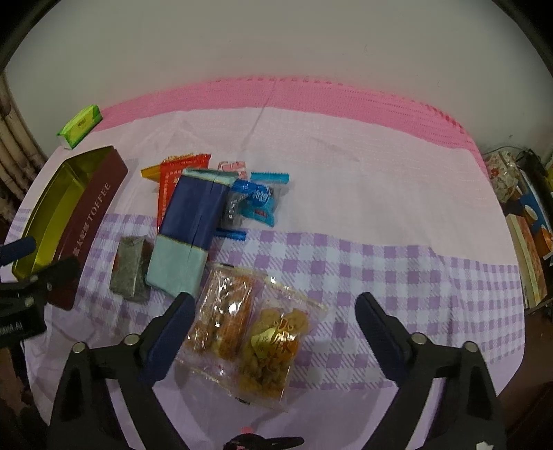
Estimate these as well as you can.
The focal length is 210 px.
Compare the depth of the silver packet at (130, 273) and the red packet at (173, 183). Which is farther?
the red packet

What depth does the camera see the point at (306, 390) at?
14.7 cm

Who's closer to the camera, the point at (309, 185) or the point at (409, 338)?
the point at (409, 338)

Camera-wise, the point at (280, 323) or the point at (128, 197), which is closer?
the point at (280, 323)

